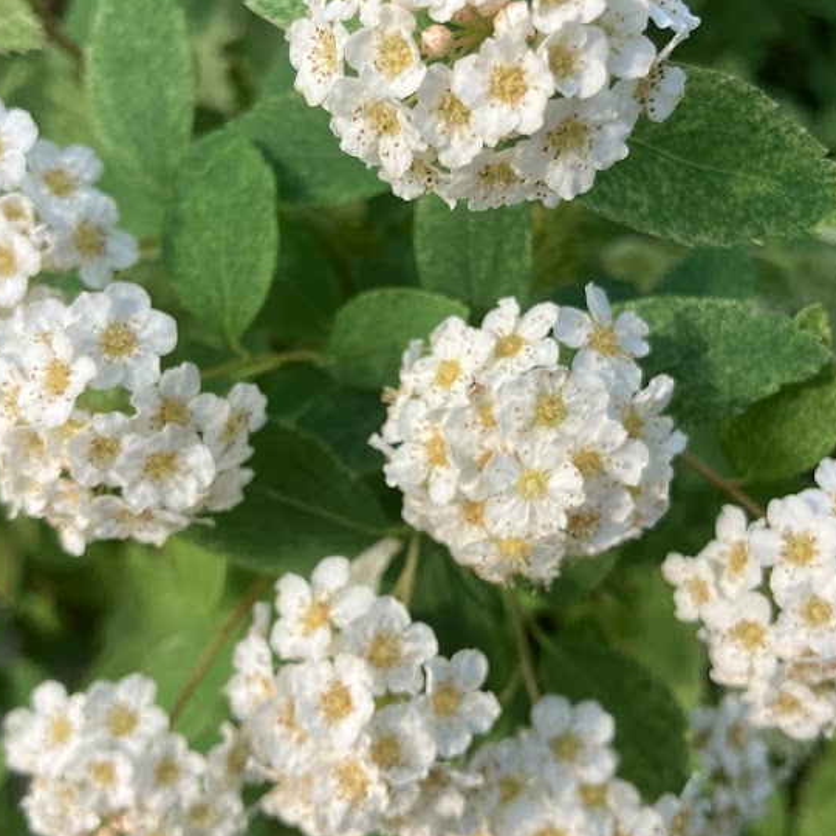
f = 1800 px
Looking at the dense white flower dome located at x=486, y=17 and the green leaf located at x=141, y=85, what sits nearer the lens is the dense white flower dome.
